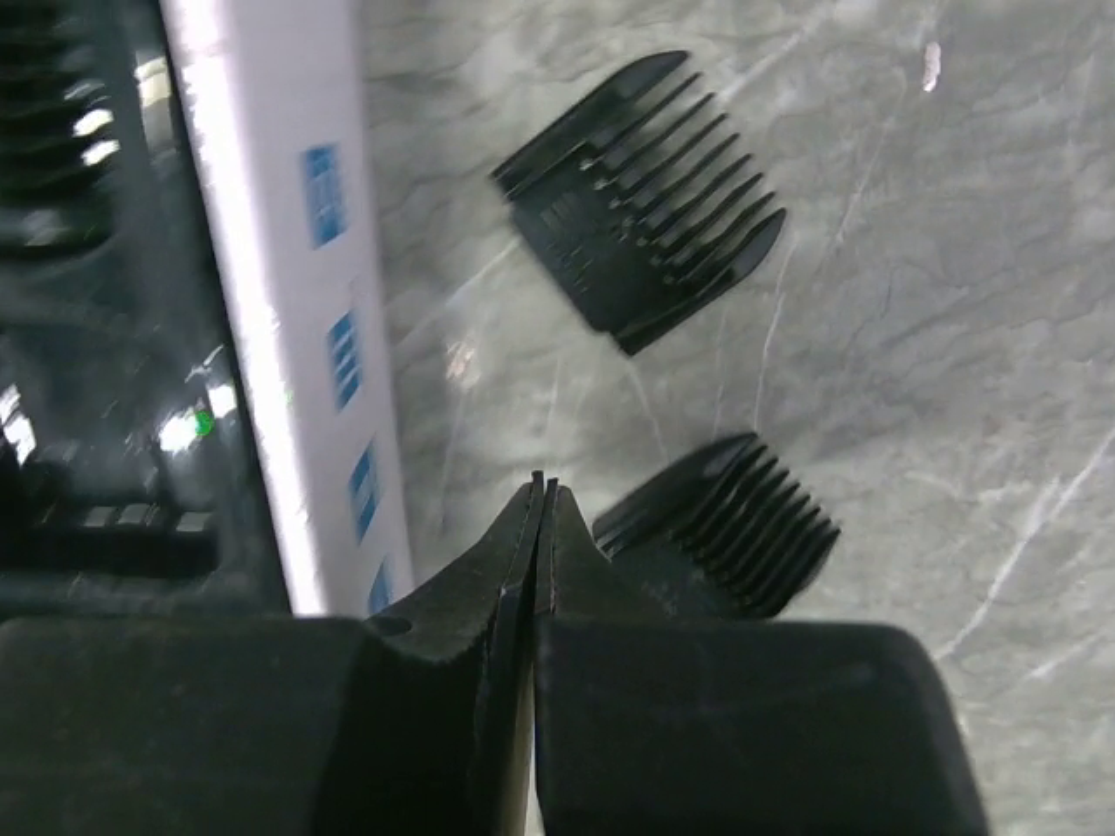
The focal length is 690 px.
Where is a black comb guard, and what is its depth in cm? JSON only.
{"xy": [629, 192], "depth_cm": 14.3}
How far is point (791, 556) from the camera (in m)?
0.18
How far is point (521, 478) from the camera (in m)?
0.18
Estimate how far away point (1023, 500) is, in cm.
17.8
